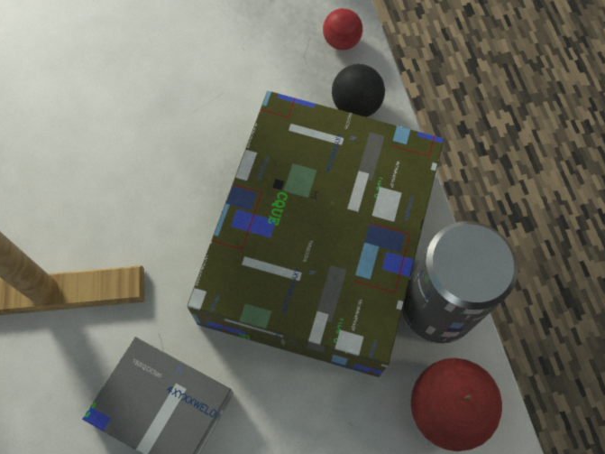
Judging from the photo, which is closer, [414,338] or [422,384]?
[422,384]

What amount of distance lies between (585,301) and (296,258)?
111.5 cm

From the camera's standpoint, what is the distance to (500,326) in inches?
55.74

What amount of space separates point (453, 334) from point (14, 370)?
35.5 centimetres

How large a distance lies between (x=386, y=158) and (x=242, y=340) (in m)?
0.195

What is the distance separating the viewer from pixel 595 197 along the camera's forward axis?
153.1cm

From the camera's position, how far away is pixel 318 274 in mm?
522

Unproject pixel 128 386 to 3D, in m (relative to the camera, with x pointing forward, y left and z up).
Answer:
(0.525, 0.134, -0.123)

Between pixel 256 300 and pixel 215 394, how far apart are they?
0.267 feet

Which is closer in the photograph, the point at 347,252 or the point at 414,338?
the point at 347,252

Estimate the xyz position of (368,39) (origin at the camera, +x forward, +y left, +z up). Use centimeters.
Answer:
(68.1, -6.7, 19.2)

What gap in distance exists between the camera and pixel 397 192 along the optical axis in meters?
0.549

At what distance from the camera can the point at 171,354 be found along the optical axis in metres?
0.561

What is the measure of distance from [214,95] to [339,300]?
25.7 cm

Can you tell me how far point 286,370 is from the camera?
1.829 feet

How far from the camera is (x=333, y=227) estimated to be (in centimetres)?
53.7

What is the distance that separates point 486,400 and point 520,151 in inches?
46.88

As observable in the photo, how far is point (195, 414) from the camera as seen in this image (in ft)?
1.698

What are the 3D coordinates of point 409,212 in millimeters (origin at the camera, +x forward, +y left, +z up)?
(542, -88, 12)

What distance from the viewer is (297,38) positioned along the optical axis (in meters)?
0.680
